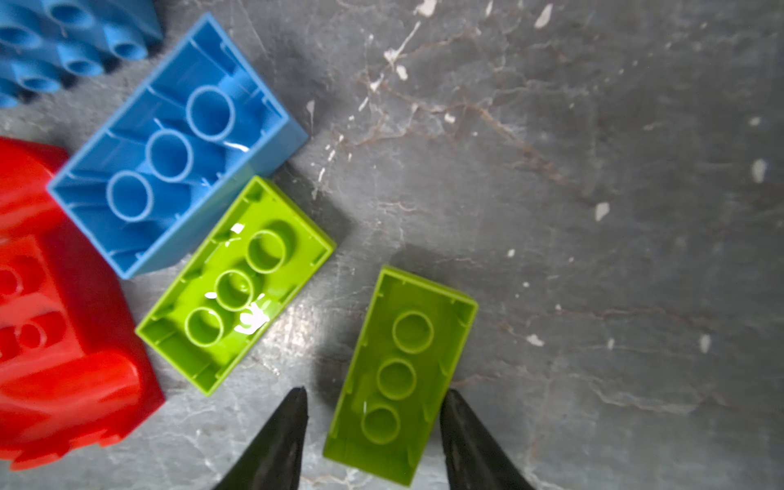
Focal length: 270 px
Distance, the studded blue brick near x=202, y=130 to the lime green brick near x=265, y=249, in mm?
~36 millimetres
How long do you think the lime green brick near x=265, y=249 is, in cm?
~6.5 centimetres
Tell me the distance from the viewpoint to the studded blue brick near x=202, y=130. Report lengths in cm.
~7.5 centimetres
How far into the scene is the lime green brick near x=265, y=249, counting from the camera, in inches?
~3.6 inches
